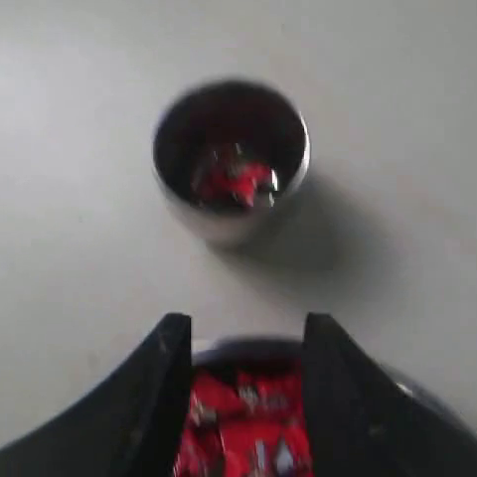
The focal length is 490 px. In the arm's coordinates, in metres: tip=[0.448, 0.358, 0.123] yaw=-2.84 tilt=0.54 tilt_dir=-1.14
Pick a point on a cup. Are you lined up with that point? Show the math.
Cup: at (237, 113)
Spot straight below the gripper: (263, 327)
Gap right in the picture ~ -0.014 m
Gap up in the picture ~ 0.097 m
Picture right, in the arm's axes = (cos(yaw), sin(yaw)) = (cos(-2.84), sin(-2.84)) = (-0.955, -0.297)
Picture up, in the arm's axes = (-sin(yaw), cos(yaw)) = (0.297, -0.955)
Move = gap right * picture right + gap up * picture up = -0.014 * (-0.955, -0.297) + 0.097 * (0.297, -0.955) = (0.042, -0.088) m
New position = tip + move = (0.448, 0.358) + (0.042, -0.088) = (0.490, 0.270) m
Distance to move = sqrt(0.042**2 + (-0.088)**2) = 0.098 m
Lined up (within 0.02 m)? 0.098 >= 0.02, so no
